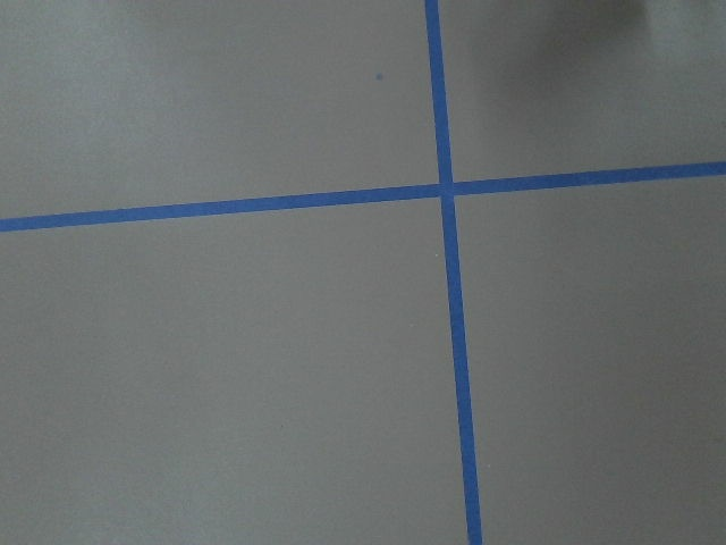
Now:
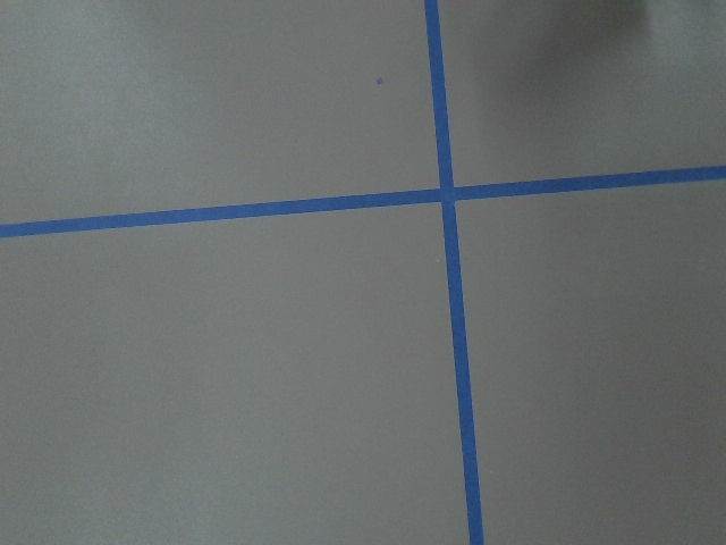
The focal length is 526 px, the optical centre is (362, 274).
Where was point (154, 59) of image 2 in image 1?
[155, 54]
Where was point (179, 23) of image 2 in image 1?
[180, 18]
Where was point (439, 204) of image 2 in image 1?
[438, 200]
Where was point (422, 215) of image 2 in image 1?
[421, 210]
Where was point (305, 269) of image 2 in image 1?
[305, 264]
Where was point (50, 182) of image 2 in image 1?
[51, 176]
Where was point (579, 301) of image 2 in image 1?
[577, 296]
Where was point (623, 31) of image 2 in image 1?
[622, 27]
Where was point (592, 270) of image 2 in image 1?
[590, 266]
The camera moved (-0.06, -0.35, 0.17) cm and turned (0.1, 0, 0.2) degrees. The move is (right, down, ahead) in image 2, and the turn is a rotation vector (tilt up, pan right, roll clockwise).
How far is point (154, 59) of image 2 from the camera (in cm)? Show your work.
In image 1: (155, 54)
Lens distortion: small
Corrected for the turn = (155, 54) rotated by (-0.1, 0, -0.2) degrees = (154, 56)
Disparity in y = 56 - 59 = -3 px, too small to triangulate
Estimated depth ≈ 41.0 cm
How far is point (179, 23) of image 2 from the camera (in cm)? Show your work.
In image 1: (180, 18)
Lens distortion: small
Corrected for the turn = (180, 18) rotated by (-0.1, 0, -0.2) degrees = (179, 20)
Disparity in y = 20 - 23 = -3 px, too small to triangulate
Estimated depth ≈ 41.0 cm
